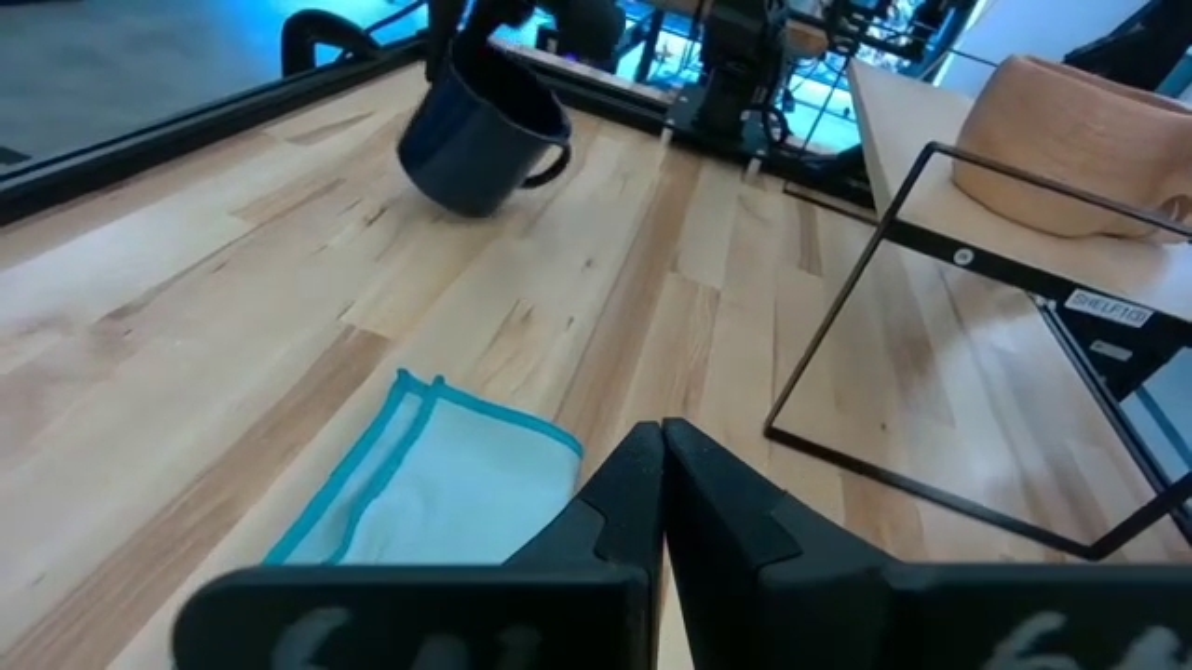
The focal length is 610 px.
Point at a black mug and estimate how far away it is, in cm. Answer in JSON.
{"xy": [490, 121], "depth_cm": 40.1}
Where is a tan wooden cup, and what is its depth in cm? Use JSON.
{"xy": [1086, 131], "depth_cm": 27.1}
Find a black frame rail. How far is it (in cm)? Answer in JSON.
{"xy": [999, 268], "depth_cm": 26.7}
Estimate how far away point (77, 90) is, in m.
2.13
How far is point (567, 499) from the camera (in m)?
0.27
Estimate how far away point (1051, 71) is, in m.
0.28
